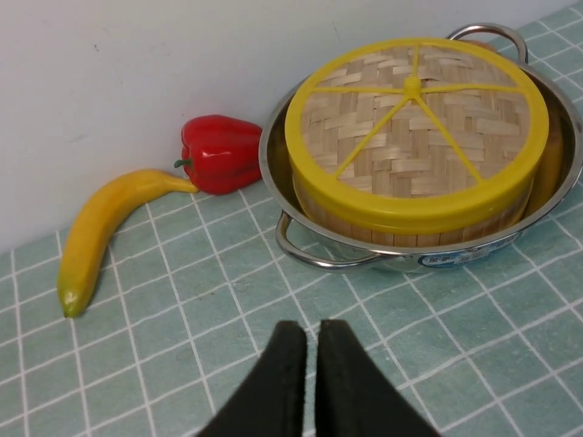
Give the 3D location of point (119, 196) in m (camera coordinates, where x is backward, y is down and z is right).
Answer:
(-0.547, -0.022, -0.170)

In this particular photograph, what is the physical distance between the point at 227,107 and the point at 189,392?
0.287m

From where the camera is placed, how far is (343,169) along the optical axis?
17.05 inches

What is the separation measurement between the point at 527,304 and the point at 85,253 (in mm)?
385

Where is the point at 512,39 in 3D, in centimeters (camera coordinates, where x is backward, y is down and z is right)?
(-54.3, -17.7, 21.9)

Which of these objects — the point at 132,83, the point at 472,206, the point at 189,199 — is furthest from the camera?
the point at 189,199

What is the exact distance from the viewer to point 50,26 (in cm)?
44.3

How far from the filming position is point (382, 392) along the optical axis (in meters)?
0.085

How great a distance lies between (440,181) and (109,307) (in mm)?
308

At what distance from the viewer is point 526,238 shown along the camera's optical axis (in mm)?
477

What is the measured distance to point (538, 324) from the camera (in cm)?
42.3

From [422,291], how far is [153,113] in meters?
0.304

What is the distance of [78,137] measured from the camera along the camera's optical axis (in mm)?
519

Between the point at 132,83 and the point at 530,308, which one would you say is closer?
the point at 530,308

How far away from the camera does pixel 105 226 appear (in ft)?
1.743

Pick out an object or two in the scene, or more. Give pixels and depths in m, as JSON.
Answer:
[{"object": "pot", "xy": [576, 151], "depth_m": 0.439}]

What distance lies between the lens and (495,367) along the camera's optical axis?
405 mm

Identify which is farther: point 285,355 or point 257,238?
point 257,238
